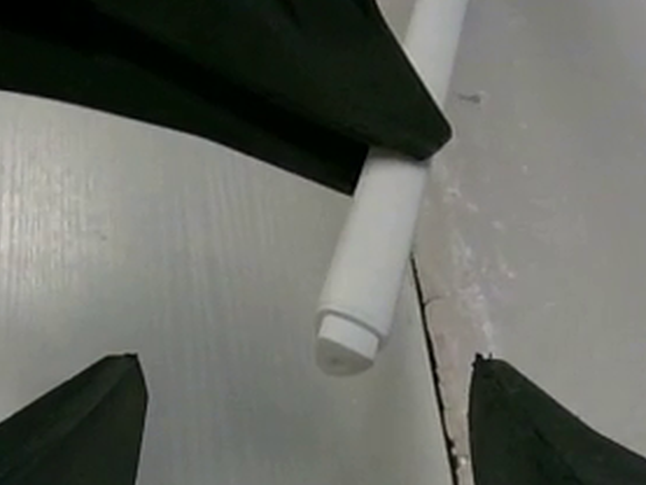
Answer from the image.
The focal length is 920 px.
**Question:** Pick the nearer of point column 283, row 197 and point column 229, row 59. Tell me briefly.
**Answer:** Point column 229, row 59, it seems.

**Question:** Depth reading at point column 644, row 50? Tell me briefly.
**Answer:** Its depth is about 45.5 centimetres.

**Question:** Find the depth of point column 31, row 292. Tell me briefly.
**Answer:** Roughly 35.5 centimetres from the viewpoint.

**Question:** For my depth test, please say which of point column 390, row 87 and point column 292, row 374 is the farther object. Tell me briefly.
**Answer:** I'd go with point column 292, row 374.

**Question:** How far away from the viewer does point column 397, row 129 sit? Tell me briefly.
**Answer:** The camera is 17.1 centimetres from point column 397, row 129.

**Question:** Checking: how far is point column 644, row 50 from point column 390, row 87? Tell me briefly.
**Answer:** It's about 32.7 centimetres.

**Question:** Estimate the real-world distance between point column 292, row 374 and point column 397, row 129. Tell me briefly.
**Answer:** It comes to 20.3 centimetres.

